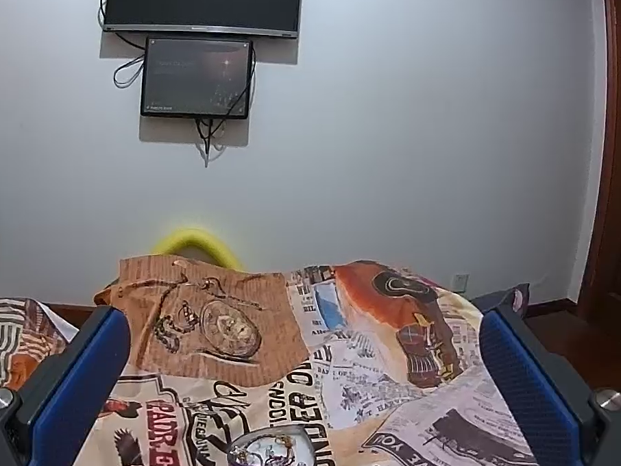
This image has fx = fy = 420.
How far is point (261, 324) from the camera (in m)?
0.829
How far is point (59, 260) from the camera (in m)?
1.478
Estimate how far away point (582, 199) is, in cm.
199.8
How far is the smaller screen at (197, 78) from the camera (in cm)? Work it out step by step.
Physical size ~ 30.6 cm
Endpoints: (196, 123), (199, 38)
Size in the image = sqrt((199 - 196)**2 + (123 - 38)**2) = 85 px
Distance from the camera = focal length * physical size / size in the image = 420 * 30.6 / 85 = 151.2 cm
